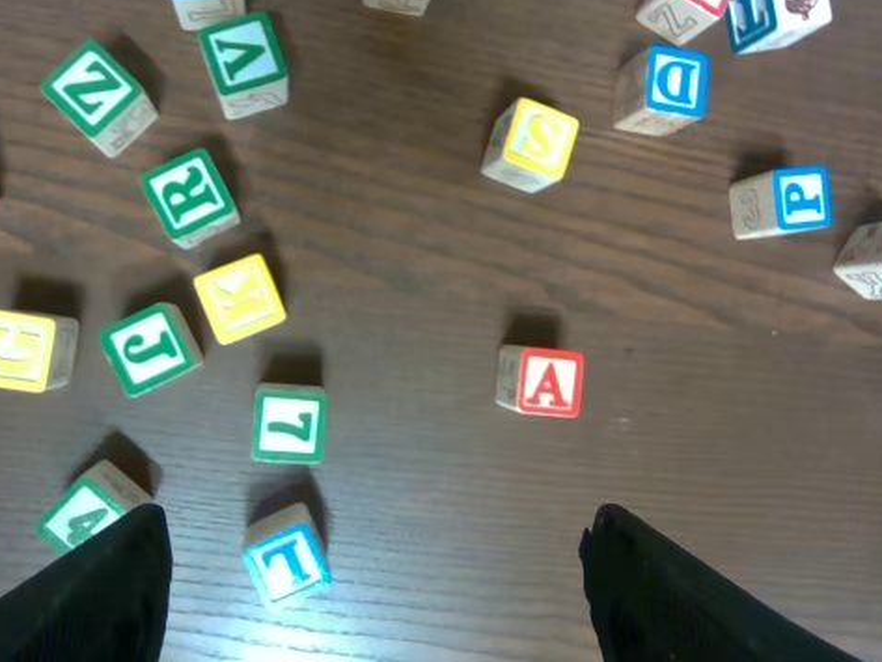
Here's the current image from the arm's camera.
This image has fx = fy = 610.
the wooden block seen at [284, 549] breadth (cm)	3.2
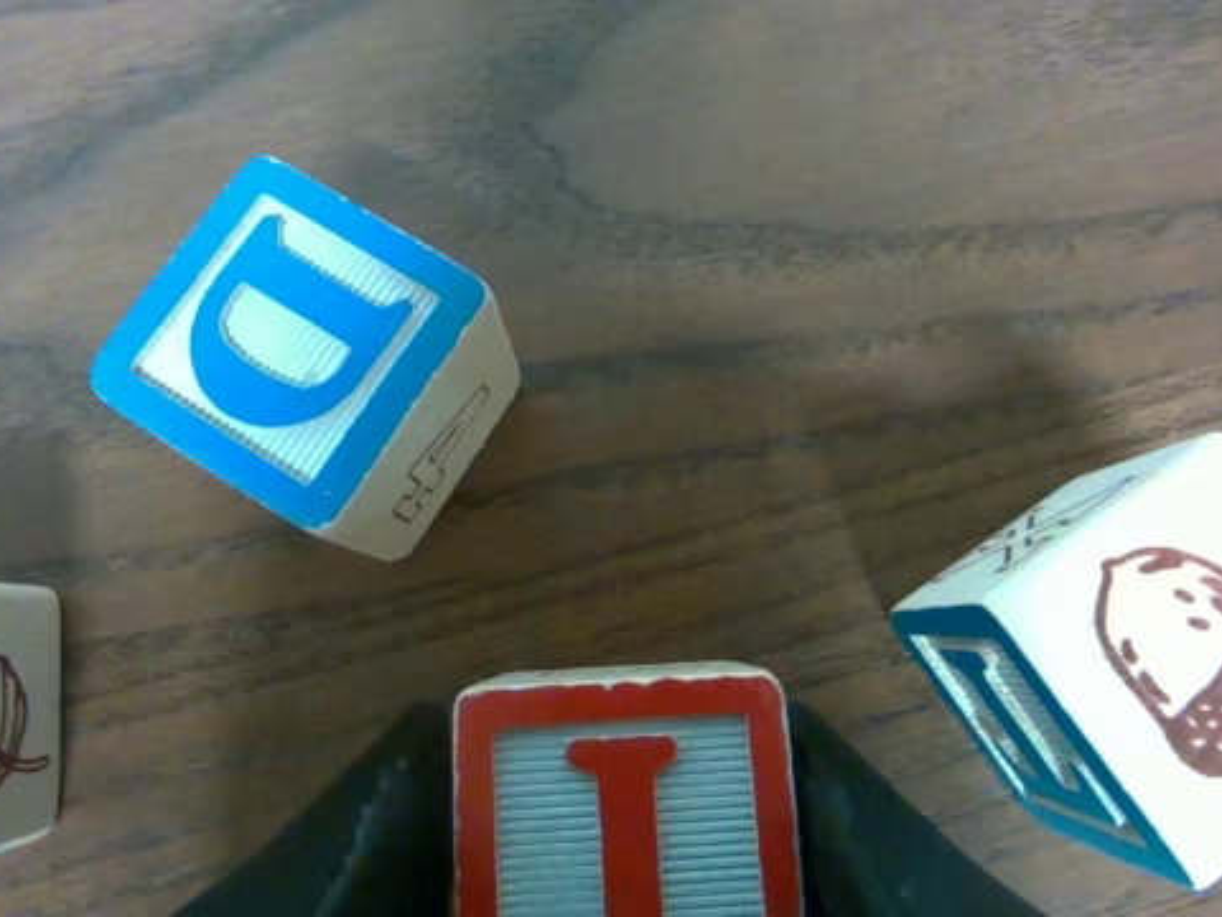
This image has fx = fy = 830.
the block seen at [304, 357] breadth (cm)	3.8
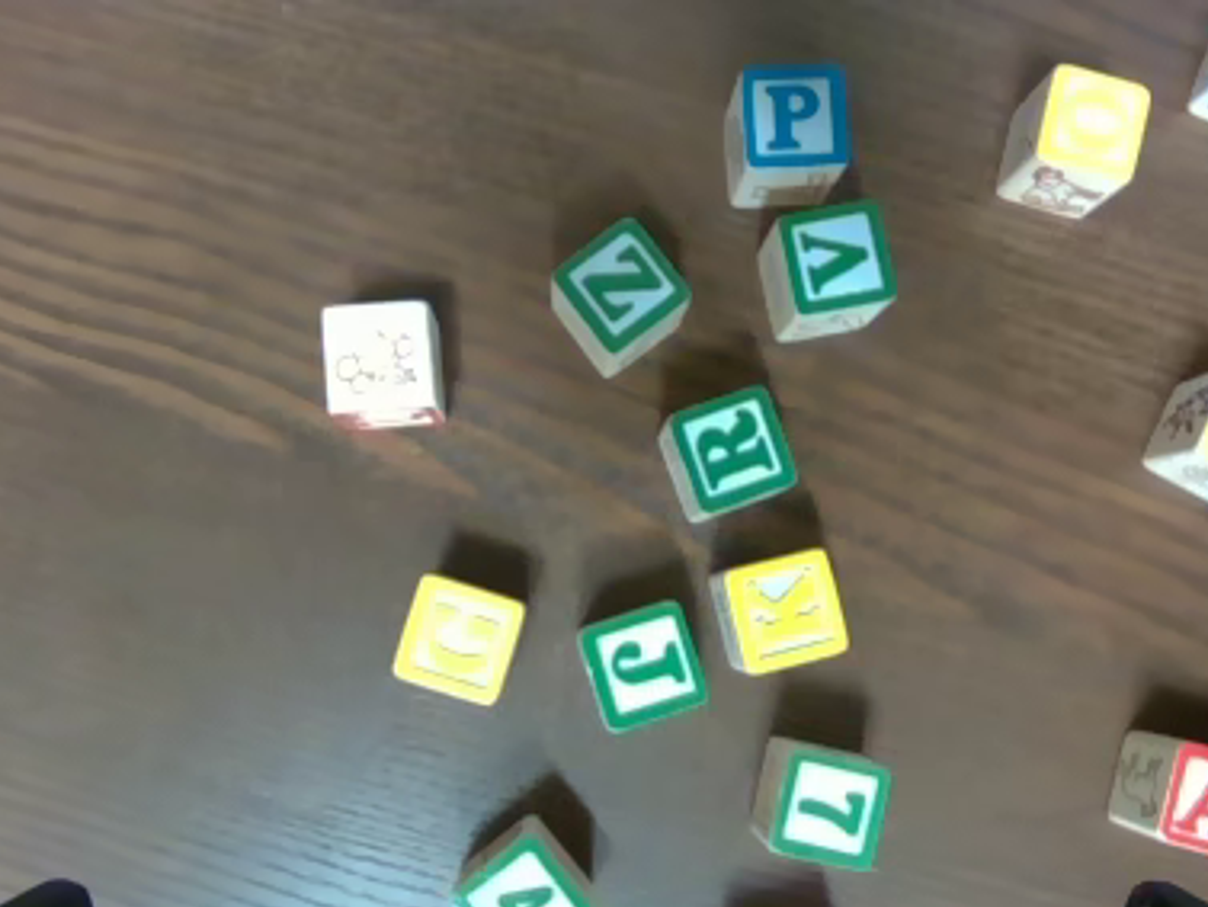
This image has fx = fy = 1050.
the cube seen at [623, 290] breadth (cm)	3.4
